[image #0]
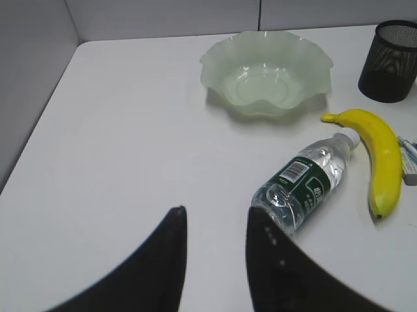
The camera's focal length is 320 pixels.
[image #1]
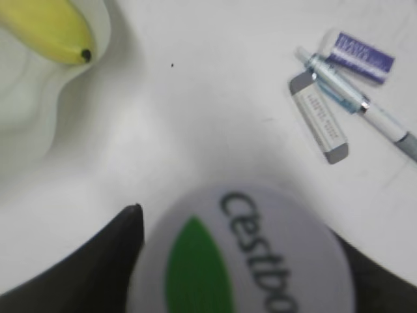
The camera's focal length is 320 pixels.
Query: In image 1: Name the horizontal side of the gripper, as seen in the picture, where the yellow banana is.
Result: left
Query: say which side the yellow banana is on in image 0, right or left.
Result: right
